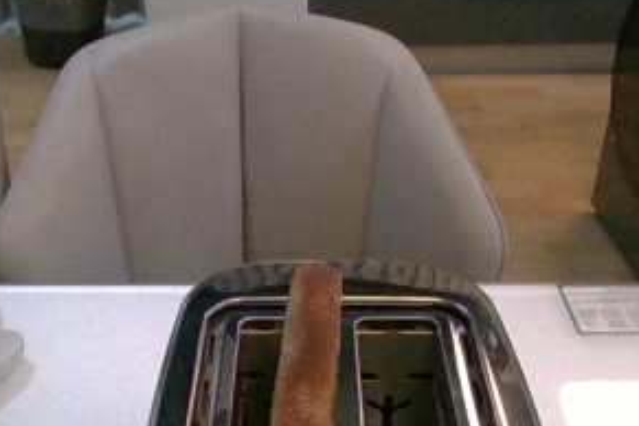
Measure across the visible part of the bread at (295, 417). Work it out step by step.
True size ≈ 2.1 cm
Opposite edges: (270, 414), (331, 422)
Size in pixels = √((331 − 270)² + (422 − 414)²) = 62 px
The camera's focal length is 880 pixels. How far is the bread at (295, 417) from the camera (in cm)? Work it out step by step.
Distance = focal length × true size / size in pixels = 880 × 2.1 / 62 = 29.8 cm
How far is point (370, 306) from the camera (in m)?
0.406
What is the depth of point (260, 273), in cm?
42.8
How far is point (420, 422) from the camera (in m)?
0.425
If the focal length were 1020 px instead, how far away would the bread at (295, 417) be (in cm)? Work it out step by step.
Distance = focal length × true size / size in pixels = 1020 × 2.1 / 62 = 34.5 cm
